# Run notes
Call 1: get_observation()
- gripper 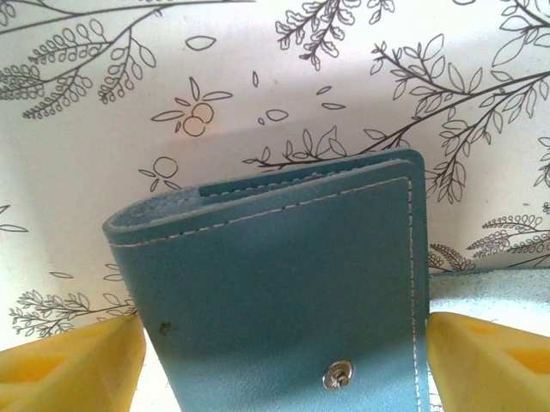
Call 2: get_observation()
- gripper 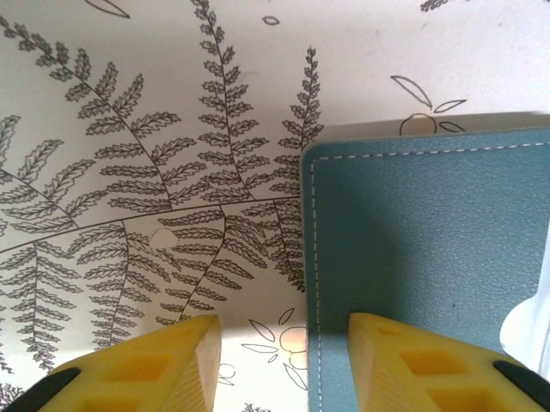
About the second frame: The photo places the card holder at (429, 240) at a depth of 3 inches.
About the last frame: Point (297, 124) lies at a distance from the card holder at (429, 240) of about 2 inches.
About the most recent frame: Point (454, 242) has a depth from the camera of 3 inches.
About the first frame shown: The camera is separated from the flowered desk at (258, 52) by 3 inches.
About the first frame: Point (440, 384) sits 3 inches from the camera.
